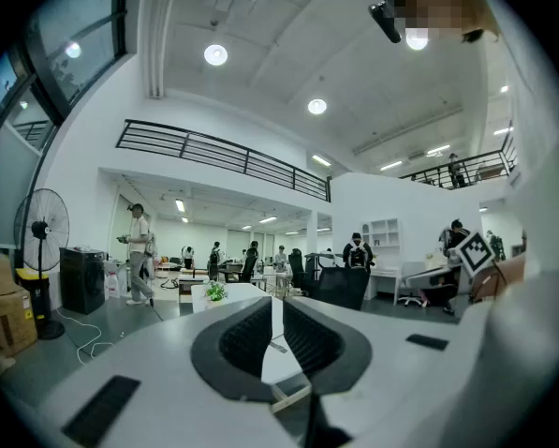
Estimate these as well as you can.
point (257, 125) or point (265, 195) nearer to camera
point (265, 195)
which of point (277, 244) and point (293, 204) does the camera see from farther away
point (277, 244)
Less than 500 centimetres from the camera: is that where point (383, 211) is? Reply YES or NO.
YES
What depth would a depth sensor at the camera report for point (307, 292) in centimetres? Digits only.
305
